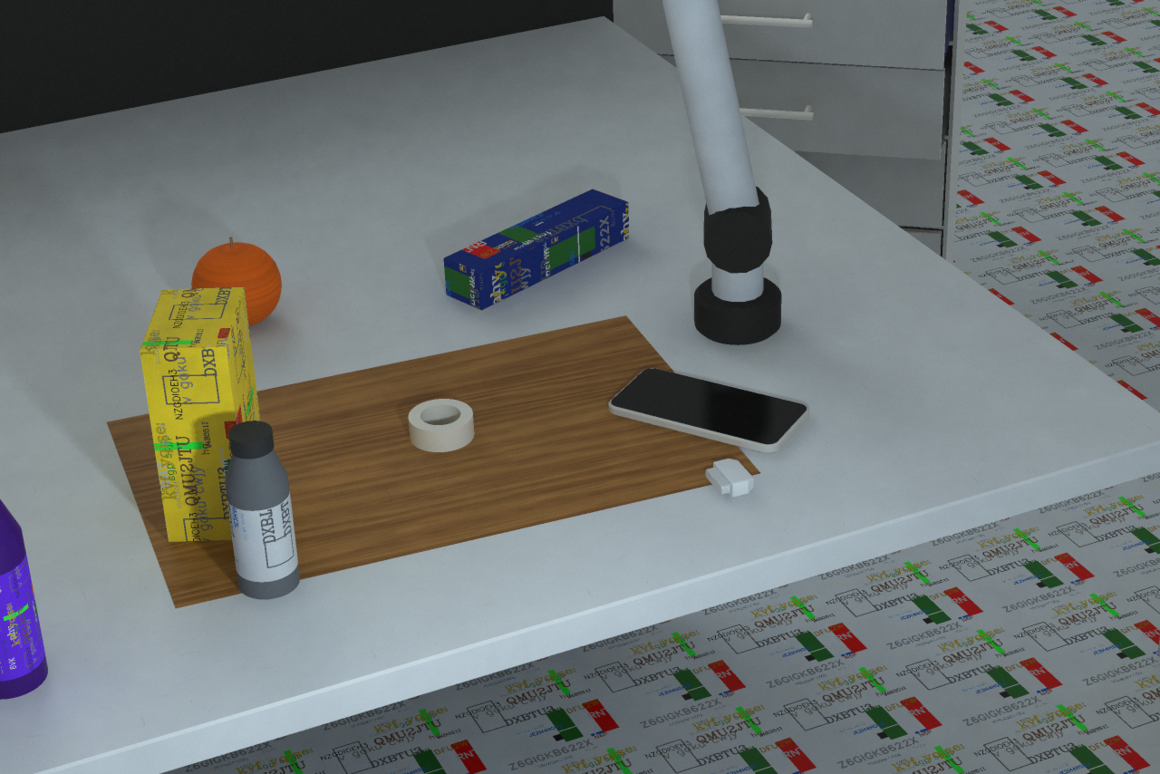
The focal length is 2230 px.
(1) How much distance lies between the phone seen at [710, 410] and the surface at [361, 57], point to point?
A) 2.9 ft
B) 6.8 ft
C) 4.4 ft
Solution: A)
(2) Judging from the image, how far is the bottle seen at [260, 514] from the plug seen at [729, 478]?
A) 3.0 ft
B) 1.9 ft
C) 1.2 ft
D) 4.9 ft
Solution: C)
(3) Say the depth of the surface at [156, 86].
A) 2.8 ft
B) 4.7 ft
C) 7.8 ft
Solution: C)
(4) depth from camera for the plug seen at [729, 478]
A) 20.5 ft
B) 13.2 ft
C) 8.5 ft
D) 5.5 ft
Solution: D)
